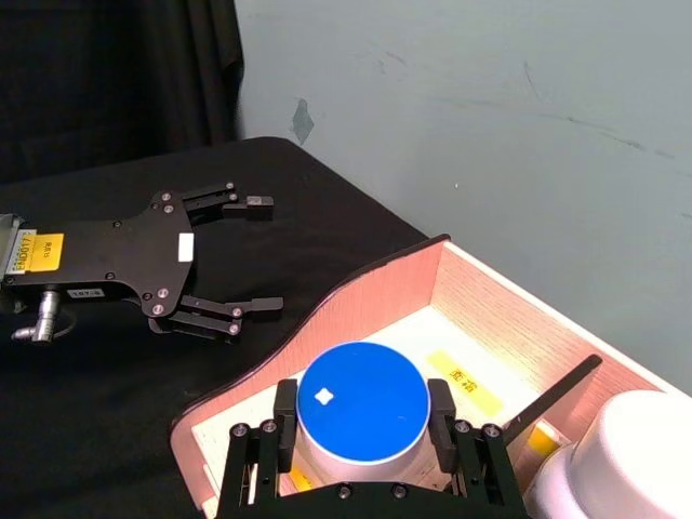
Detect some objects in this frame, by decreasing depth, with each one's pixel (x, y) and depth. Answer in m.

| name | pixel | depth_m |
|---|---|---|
| black curtain | [84, 83] | 0.725 |
| white plastic bottle | [634, 461] | 0.101 |

